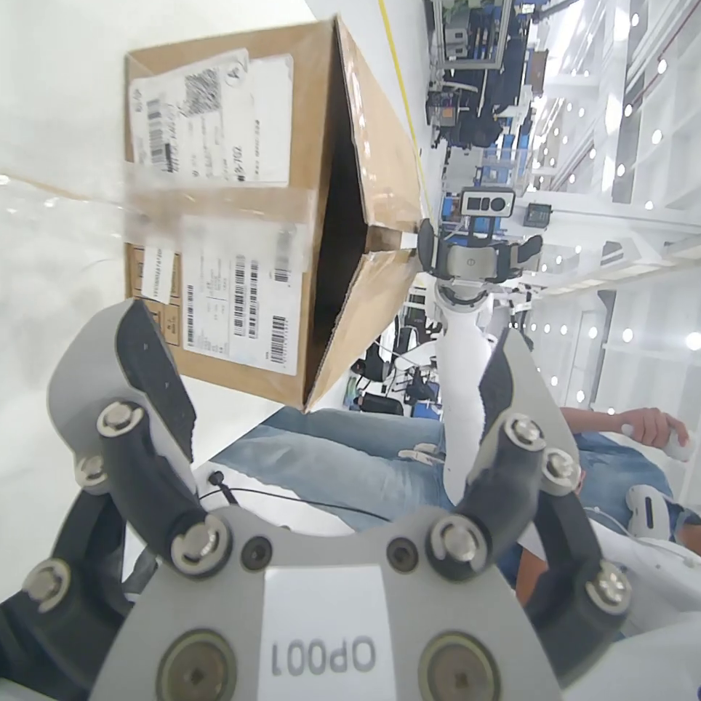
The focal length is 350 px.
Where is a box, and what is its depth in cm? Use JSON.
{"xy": [203, 310], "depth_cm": 25.2}
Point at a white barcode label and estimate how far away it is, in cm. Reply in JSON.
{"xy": [241, 270], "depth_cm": 23.4}
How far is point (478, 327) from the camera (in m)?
0.528
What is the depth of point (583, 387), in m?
6.991
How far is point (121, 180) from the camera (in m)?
0.243
